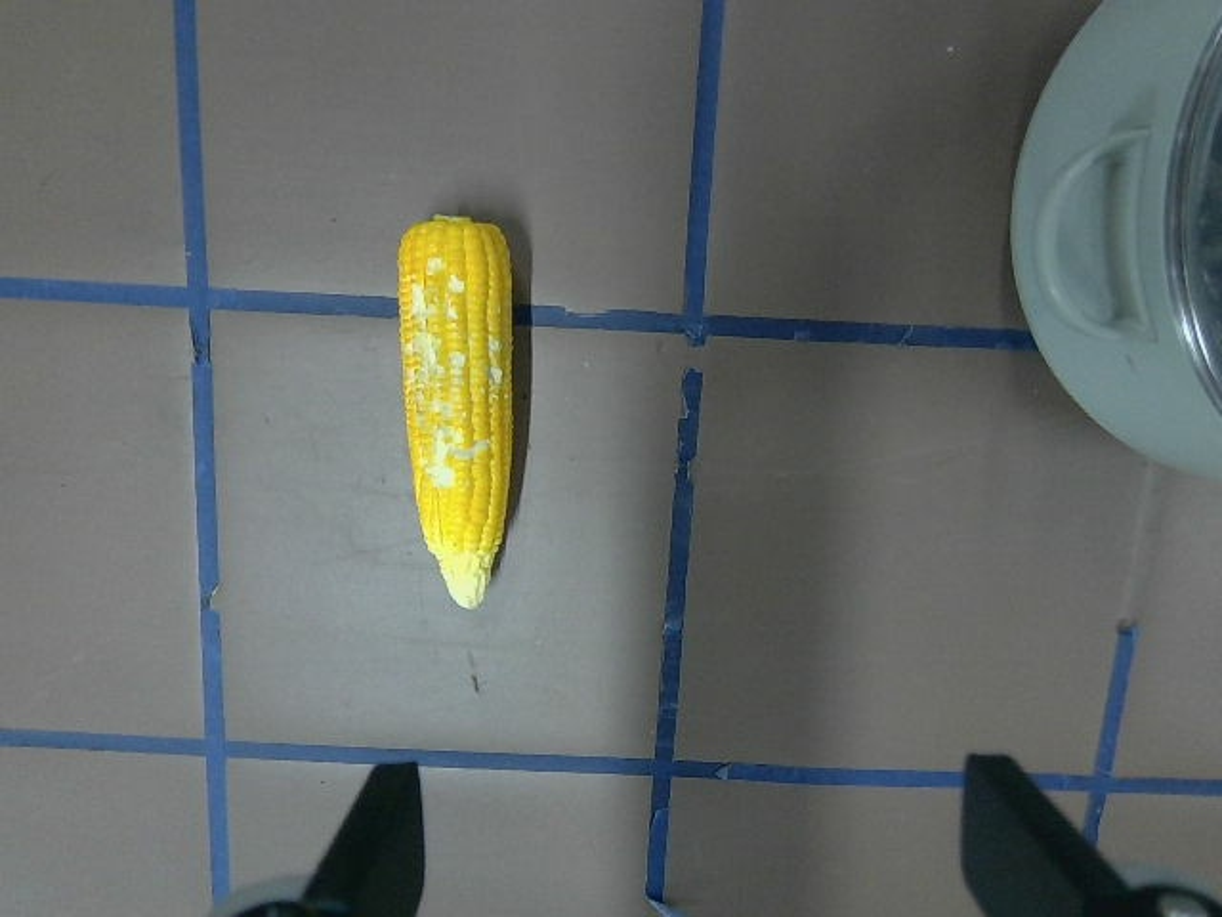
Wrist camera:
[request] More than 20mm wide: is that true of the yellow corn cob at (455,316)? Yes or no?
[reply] yes
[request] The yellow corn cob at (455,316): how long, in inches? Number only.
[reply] 7.0
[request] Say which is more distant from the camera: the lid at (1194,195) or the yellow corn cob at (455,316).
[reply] yellow corn cob
